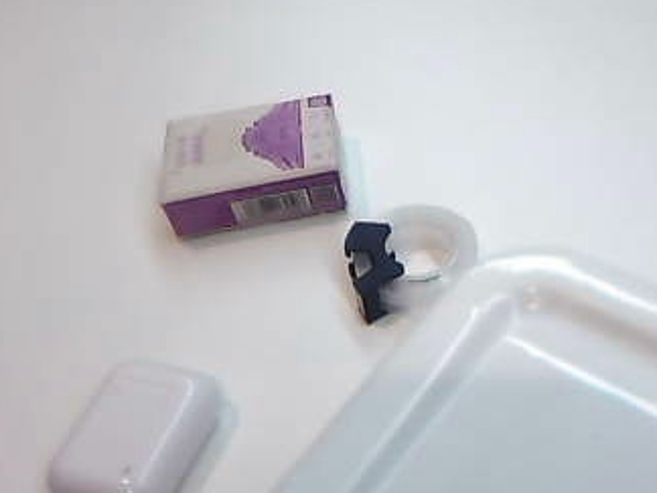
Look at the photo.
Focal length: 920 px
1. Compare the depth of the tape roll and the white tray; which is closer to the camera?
The white tray, by the look of it.
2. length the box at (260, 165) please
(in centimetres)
I'd put the box at (260, 165) at 7.2 centimetres.
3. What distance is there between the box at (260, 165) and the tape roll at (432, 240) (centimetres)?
7.8 centimetres or so.
